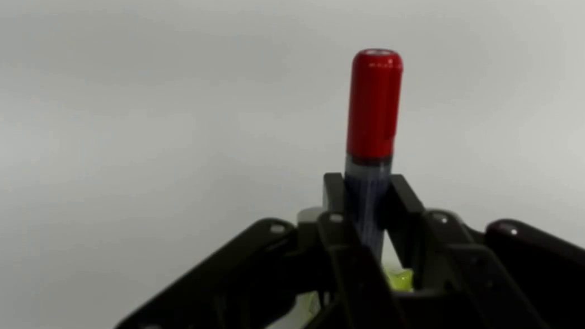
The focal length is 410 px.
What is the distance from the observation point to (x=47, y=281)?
1.128ft

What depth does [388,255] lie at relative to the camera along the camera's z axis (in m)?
0.365

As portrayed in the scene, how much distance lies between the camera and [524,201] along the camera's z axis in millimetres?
373

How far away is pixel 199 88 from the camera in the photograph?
1.068ft

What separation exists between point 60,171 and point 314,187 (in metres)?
0.205

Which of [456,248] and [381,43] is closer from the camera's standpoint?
[456,248]

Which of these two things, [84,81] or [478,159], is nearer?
[84,81]

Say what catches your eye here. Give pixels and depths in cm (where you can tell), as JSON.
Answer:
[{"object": "marker", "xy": [374, 108], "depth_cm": 14.3}, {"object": "mug", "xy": [400, 280]}]

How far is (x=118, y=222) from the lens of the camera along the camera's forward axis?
1.115 ft

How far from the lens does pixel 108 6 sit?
307 mm

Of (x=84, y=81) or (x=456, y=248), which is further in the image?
(x=84, y=81)

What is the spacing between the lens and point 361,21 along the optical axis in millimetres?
328

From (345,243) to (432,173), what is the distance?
268mm

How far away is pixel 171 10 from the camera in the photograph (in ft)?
1.025

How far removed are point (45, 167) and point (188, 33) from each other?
156mm

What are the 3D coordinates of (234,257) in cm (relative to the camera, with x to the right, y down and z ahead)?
(-1.5, 2.4, 10.7)

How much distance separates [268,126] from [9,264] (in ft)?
0.787

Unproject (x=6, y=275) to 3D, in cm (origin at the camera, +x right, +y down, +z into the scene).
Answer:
(-23.5, 9.1, 34.0)
